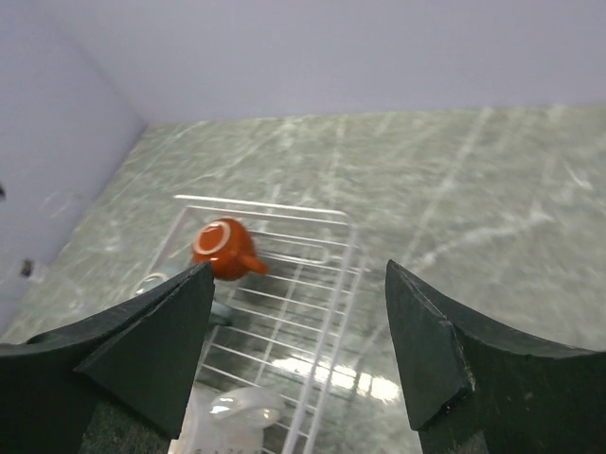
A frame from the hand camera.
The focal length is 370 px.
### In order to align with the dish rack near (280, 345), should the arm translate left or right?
left

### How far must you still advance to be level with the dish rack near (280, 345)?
~10.7 cm

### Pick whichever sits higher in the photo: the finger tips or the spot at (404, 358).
the finger tips

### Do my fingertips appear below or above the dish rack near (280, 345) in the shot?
above

